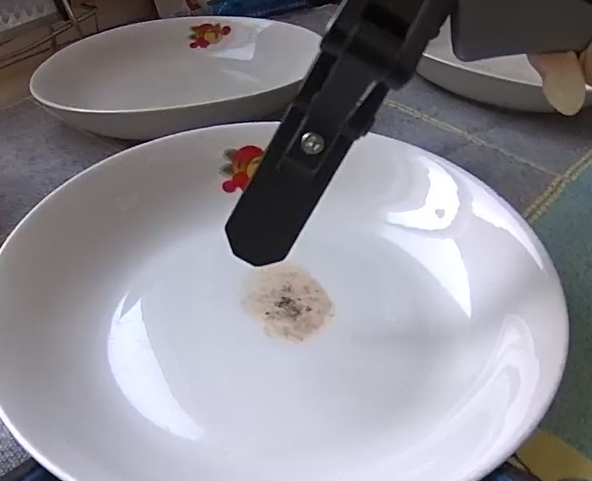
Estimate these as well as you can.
[INFO] depth to pixel <302, 367>: 17.0 cm
[INFO] pixel <80, 238> depth (from camera): 19.3 cm
[INFO] 3D dist pixel <80, 238> to pixel <532, 27>: 17.7 cm
[INFO] viewer distance to pixel <503, 242>: 18.1 cm
